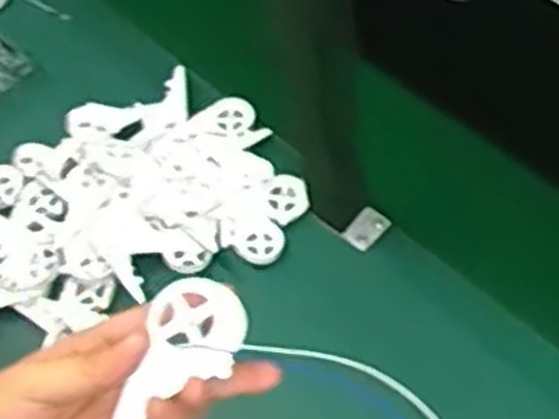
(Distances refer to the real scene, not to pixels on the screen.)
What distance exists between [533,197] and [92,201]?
16.54 inches

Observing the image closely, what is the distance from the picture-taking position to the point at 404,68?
1040 mm

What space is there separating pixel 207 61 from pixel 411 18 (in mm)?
255

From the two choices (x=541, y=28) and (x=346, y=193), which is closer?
(x=346, y=193)

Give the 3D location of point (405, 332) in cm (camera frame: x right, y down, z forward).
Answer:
(11.7, 11.4, 81.6)

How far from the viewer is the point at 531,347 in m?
0.809

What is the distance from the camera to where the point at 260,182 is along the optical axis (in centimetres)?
86.4

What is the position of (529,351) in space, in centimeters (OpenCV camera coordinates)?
(23.3, 13.3, 81.0)

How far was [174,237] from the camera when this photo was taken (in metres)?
0.844

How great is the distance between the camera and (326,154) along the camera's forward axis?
2.775ft

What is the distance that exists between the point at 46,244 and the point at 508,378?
1.474 feet

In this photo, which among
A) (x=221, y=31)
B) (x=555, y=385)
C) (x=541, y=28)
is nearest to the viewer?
(x=555, y=385)

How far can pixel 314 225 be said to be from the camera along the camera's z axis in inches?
33.32

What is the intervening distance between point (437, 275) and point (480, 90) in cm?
29.1

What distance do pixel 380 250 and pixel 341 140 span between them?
0.364 feet

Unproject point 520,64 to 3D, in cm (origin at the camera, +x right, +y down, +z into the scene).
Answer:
(27.3, -16.4, 97.8)

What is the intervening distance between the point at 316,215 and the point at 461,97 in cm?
28.1

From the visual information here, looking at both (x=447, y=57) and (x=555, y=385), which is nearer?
(x=555, y=385)

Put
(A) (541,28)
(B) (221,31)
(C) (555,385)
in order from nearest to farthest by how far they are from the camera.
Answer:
(C) (555,385)
(A) (541,28)
(B) (221,31)

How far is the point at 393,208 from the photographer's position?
0.856 m

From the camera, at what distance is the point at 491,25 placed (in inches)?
38.58

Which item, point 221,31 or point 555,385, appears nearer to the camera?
point 555,385

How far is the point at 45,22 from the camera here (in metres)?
1.028
